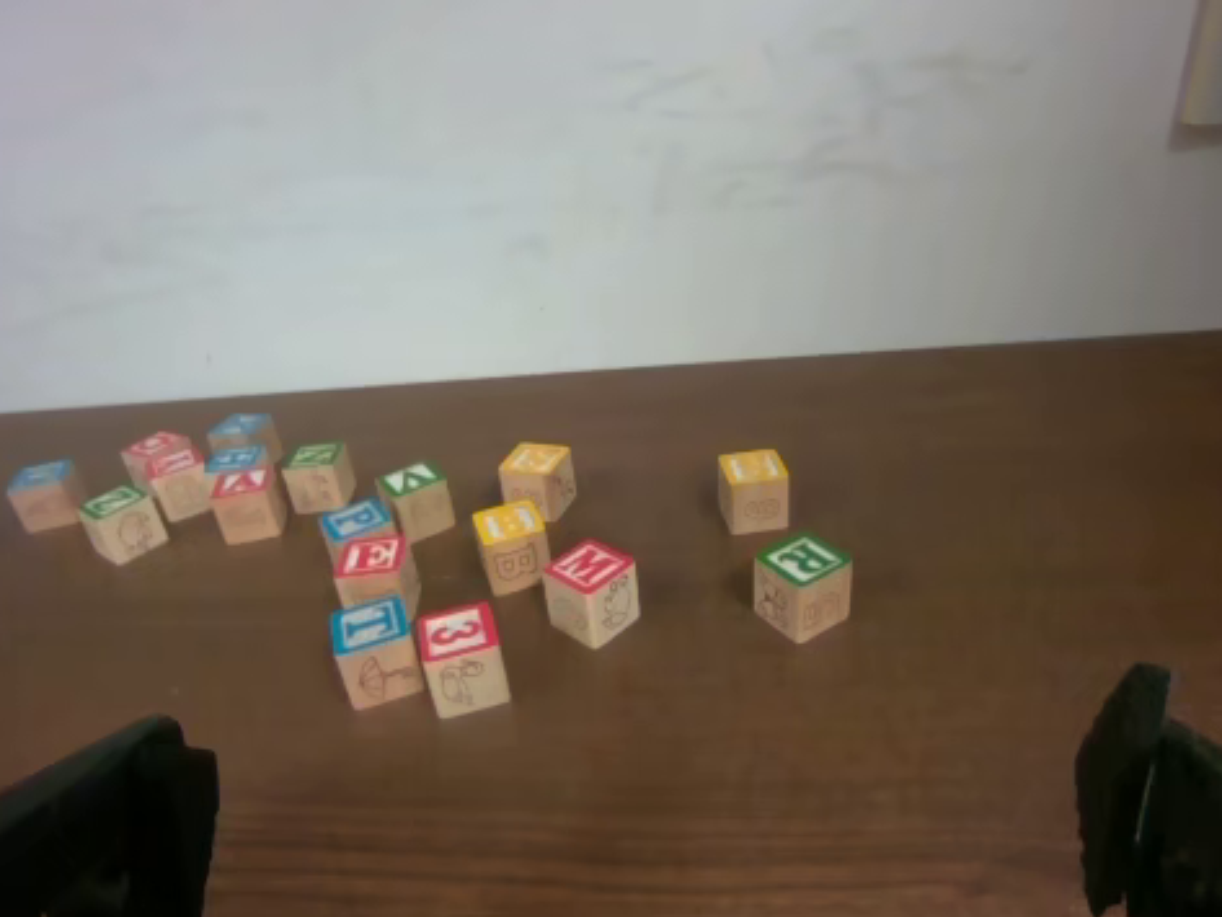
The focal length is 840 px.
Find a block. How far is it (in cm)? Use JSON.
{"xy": [804, 569], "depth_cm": 34.7}
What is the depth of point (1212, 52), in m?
0.497
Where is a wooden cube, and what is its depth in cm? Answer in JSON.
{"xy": [592, 595], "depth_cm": 35.1}
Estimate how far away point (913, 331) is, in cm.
60.7
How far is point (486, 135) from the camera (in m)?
0.551
